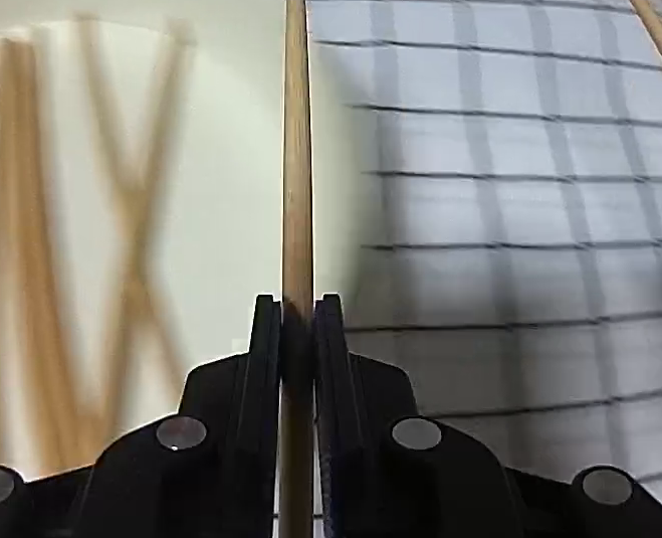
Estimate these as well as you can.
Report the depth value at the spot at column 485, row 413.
~25.1 centimetres
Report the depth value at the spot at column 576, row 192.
~30.2 centimetres
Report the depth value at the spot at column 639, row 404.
~25.6 centimetres
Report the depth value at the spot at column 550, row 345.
~26.6 centimetres
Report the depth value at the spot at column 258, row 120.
~27.4 centimetres
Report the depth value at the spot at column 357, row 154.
~20.2 centimetres
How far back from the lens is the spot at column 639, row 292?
~28.0 centimetres
